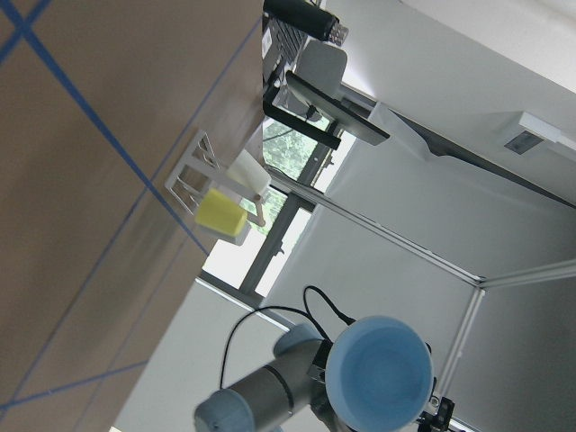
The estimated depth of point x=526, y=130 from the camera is 8.0 feet.
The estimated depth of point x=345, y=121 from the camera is 4.0 feet.
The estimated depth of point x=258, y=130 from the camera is 4.1 feet.
